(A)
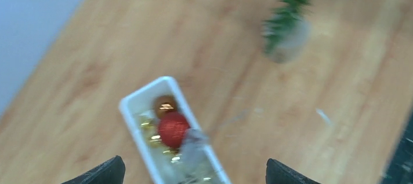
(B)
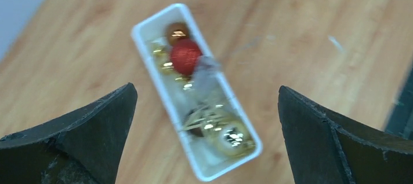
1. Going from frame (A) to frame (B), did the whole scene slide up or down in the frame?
Up
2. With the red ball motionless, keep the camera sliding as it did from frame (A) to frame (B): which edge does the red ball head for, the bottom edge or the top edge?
The top edge
